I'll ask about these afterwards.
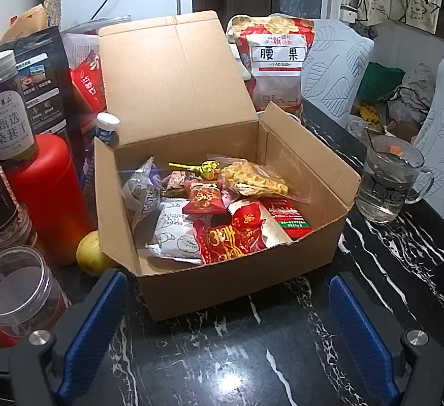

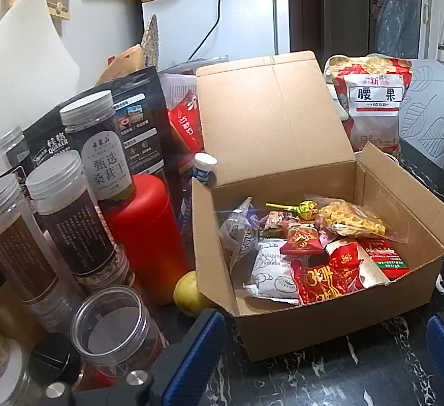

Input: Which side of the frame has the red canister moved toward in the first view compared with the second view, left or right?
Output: left
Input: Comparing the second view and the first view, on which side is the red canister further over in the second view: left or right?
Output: right
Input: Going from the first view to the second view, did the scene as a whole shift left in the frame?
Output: no
